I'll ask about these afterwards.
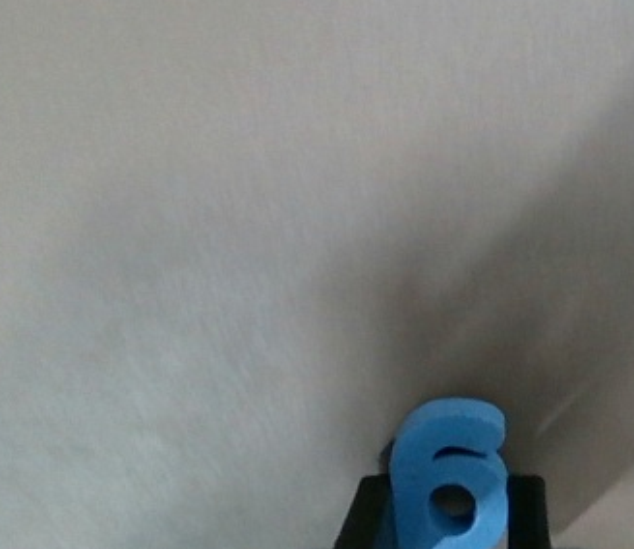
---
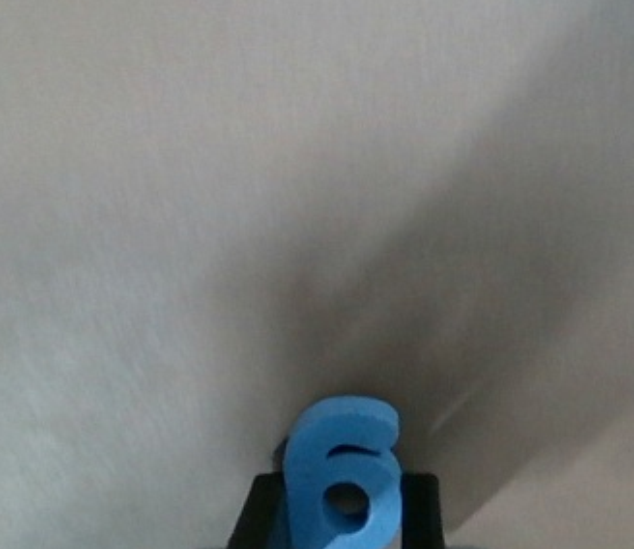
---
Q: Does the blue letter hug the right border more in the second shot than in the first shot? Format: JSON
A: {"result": "no"}
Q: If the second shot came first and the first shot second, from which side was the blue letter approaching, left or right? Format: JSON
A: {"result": "left"}
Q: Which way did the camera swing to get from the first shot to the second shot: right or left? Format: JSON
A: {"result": "right"}
